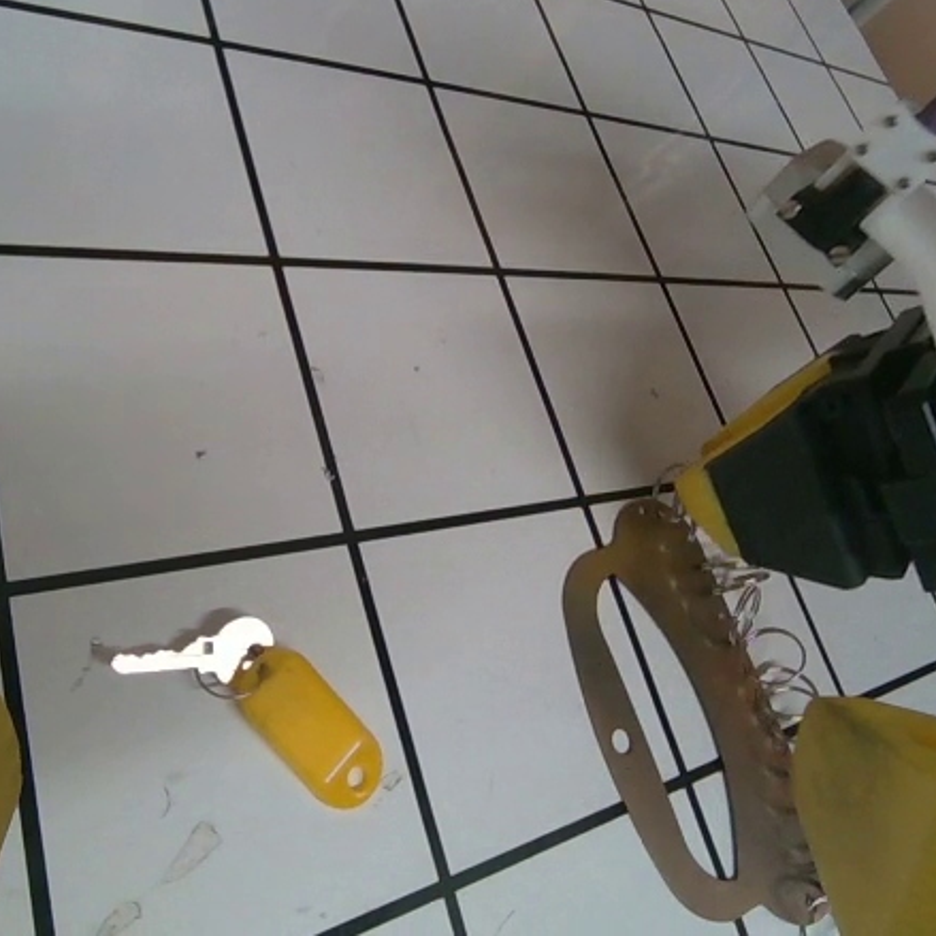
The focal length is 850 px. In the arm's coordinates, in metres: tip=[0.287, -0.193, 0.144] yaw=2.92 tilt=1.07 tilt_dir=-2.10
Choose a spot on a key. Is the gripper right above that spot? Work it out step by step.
Key: pixel (188, 657)
Where the gripper would land: (116, 829)
Error right in the image ≈ 0.011 m
Error up in the image ≈ 0.041 m
Image right, in the arm's axes = (cos(yaw), sin(yaw)) = (cos(2.92), sin(2.92)) = (-0.976, 0.220)
Image up, in the arm's axes = (-sin(yaw), cos(yaw)) = (-0.220, -0.976)
Move = error right × image right + error up × image up = 0.011 × (-0.976, 0.220) + 0.041 × (-0.220, -0.976) = (-0.020, -0.038) m
Target = tip + move = (0.287, -0.193) + (-0.020, -0.038) = (0.267, -0.231) m
Length of the move = √((-0.020)² + (-0.038)²) = 0.043 m
Lined up (within 0.02 m)? 0.043 ≥ 0.02, so no
